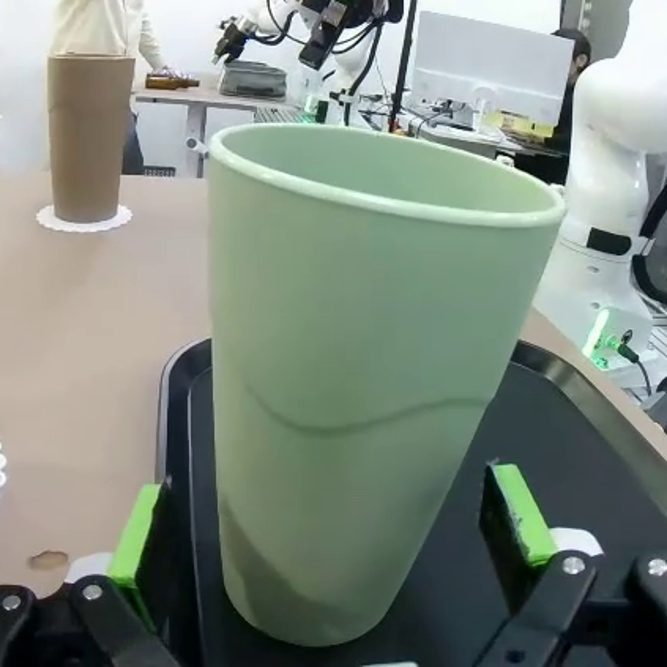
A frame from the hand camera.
Q1. How far back from the lens is the mint green cup? (Unit: m) Roughly is fine. Number only.
A1. 0.11

Q2. Determine the physical width of the mint green cup. (Unit: m) Roughly is fine. Number only.
A2. 0.07

